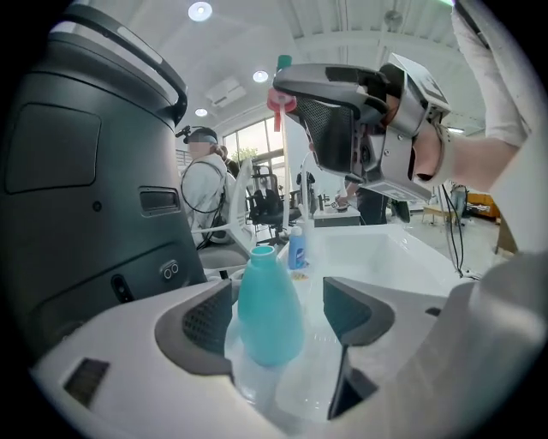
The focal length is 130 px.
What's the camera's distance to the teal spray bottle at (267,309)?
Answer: About 103mm
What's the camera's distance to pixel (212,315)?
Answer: About 74mm
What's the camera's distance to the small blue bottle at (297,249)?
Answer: About 319mm
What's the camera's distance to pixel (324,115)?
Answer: About 117mm
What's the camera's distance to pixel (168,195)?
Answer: About 262mm
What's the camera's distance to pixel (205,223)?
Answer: About 631mm
